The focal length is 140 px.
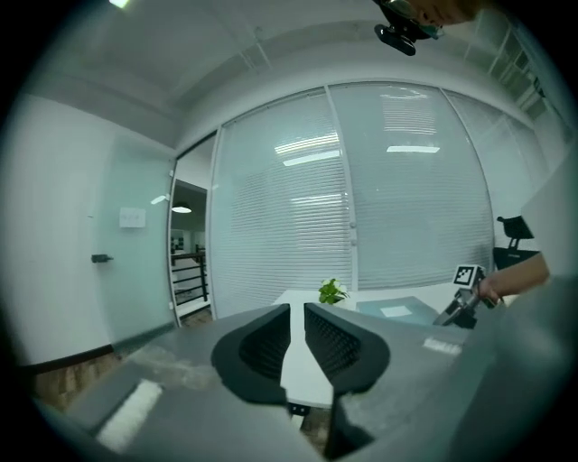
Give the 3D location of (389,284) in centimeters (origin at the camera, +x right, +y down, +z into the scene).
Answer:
(55.1, 29.0, 65.1)

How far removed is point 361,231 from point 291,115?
1033 mm

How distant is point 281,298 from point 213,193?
101.5cm

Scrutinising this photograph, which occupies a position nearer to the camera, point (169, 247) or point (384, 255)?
point (384, 255)

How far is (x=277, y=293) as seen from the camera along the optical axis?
2.773ft

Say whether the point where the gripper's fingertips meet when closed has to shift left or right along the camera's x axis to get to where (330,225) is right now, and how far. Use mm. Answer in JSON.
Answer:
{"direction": "right", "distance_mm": 214}

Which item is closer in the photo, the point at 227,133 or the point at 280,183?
the point at 280,183

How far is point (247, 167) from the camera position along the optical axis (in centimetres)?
97.8

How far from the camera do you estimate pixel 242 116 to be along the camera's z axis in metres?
1.04

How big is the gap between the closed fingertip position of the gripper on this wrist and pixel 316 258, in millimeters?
692

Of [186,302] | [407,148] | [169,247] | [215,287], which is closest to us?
[407,148]

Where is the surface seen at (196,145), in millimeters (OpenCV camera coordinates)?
(-1152, -1061, 1271)

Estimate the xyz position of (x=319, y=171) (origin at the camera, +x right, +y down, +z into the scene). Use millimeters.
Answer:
(167, -386, 797)

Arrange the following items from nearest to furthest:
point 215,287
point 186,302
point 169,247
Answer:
1. point 215,287
2. point 169,247
3. point 186,302

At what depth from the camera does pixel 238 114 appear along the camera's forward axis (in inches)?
39.90

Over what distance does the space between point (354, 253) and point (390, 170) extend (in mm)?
541

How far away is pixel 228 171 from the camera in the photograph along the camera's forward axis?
1038 mm

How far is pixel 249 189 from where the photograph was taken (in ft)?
3.13

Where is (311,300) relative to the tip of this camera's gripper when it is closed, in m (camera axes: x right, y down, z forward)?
(0.085, 0.276, 0.523)

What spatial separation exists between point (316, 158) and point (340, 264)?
677mm

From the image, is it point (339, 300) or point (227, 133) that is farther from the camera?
point (227, 133)

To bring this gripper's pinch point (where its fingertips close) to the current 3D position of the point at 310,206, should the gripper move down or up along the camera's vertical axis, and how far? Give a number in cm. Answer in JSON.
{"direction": "up", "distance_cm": 22.0}

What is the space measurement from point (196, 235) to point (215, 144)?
2334 mm

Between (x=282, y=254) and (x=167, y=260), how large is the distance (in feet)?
5.11

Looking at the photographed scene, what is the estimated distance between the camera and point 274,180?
895 mm

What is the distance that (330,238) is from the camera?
76.4 cm

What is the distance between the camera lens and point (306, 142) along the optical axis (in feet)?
2.74
